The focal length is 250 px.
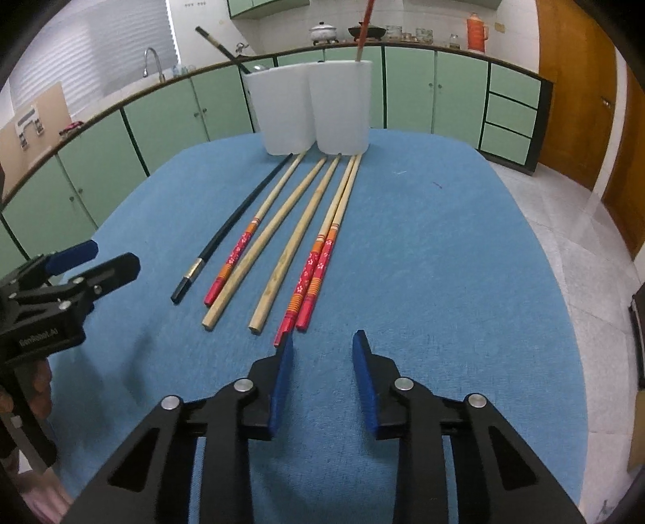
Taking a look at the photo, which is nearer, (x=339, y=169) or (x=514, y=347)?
(x=514, y=347)

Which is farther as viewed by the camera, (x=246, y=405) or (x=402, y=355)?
(x=402, y=355)

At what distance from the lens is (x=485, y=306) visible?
132 mm

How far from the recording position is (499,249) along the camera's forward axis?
0.526ft

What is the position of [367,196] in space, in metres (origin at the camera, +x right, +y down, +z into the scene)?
(0.041, -0.071, 0.217)

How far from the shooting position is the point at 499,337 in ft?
0.382

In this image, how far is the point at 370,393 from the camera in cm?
7.8

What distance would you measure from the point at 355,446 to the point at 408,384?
47 millimetres

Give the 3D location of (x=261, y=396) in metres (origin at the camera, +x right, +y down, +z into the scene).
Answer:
(-0.021, 0.042, 0.075)

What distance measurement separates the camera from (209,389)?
11.7 centimetres

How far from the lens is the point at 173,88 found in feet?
3.123

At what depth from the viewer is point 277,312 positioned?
14.7cm

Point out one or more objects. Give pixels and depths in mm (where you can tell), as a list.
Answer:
- tiled floor (584, 225)
- blue mat (443, 250): 165 mm
- black chopstick (225, 52)

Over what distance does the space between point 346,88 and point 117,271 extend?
10.58 inches

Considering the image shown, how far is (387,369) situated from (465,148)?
365mm

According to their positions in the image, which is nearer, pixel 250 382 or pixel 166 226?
pixel 250 382

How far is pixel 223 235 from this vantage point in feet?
0.660

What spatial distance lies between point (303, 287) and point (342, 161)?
0.190 meters
